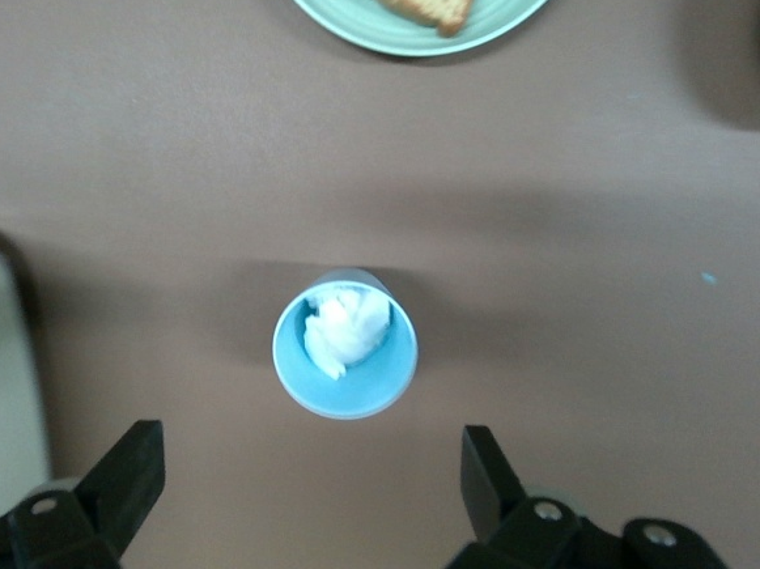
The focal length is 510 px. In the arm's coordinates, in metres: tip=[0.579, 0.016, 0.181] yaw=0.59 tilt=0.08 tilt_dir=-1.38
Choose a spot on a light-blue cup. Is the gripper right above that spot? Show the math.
Light-blue cup: at (374, 382)
Where the gripper would land: (336, 323)
Error right in the image ≈ 0.023 m
Error up in the image ≈ -0.031 m
Image right, in the arm's axes = (cos(yaw), sin(yaw)) = (cos(0.59), sin(0.59)) = (0.831, 0.556)
Image up, in the arm's axes = (-sin(yaw), cos(yaw)) = (-0.556, 0.831)
Move = error right · image right + error up · image up = 0.023 · (0.831, 0.556) + (-0.031) · (-0.556, 0.831) = (0.036, -0.013) m
Target = tip + move = (0.579, 0.016) + (0.036, -0.013) = (0.615, 0.003) m
Distance to move = √(0.036² + (-0.013)²) = 0.038 m
Lined up (within 0.02 m)? 0.038 ≥ 0.02, so no
